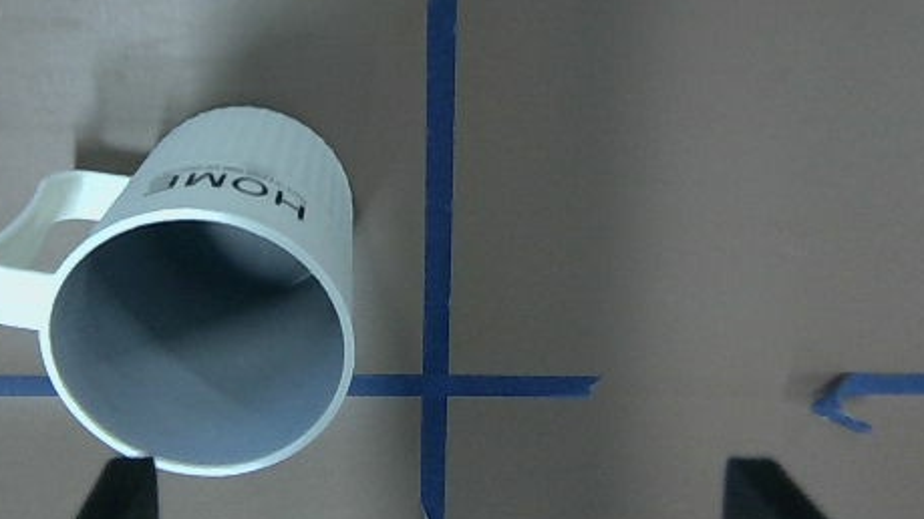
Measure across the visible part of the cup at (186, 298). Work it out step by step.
Physical size ≈ 8.5 cm
Edges: (135, 173), (256, 467)
Size in the image = √((256 - 135)² + (467 - 173)²) = 318 px
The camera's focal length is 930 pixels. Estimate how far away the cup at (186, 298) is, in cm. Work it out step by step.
Distance = focal length · physical size / size in the image = 930 · 8.5 / 318 = 24.9 cm
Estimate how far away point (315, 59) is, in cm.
28.9
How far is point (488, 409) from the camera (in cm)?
33.7
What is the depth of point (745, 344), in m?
0.322
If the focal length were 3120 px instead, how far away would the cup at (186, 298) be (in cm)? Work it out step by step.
Distance = focal length · physical size / size in the image = 3120 · 8.5 / 318 = 83.4 cm
